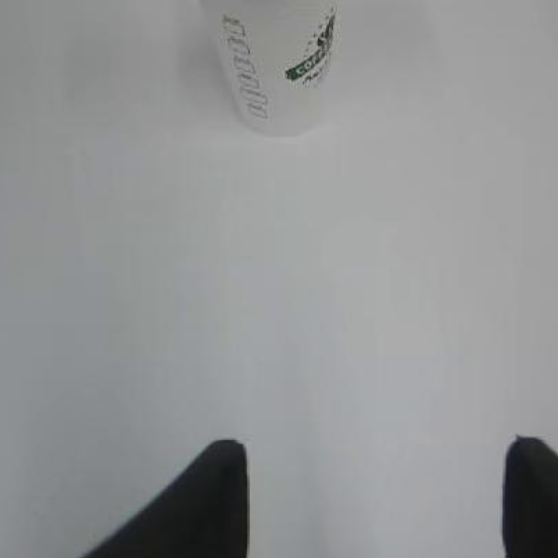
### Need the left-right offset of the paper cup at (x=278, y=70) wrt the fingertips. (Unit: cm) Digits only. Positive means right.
-5.2

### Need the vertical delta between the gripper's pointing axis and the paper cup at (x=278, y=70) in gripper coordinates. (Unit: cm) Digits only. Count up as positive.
6.4

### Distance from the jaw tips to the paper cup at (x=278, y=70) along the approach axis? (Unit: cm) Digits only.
30.1

